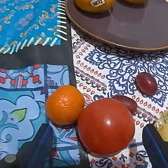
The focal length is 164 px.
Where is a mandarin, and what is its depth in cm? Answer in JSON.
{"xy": [64, 104], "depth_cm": 13.3}
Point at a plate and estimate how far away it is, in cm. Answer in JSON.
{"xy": [139, 30], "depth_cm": 23.0}
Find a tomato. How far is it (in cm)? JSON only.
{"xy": [105, 126], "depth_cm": 11.6}
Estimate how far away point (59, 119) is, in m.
0.14
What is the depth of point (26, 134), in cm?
13.8
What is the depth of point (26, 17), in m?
0.22
